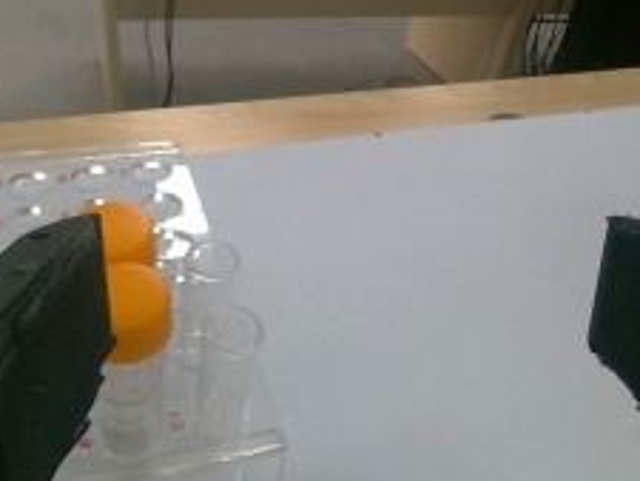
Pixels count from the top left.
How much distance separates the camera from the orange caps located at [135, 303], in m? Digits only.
0.129
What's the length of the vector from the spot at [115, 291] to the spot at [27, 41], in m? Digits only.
2.287
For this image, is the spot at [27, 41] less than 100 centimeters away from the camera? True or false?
false
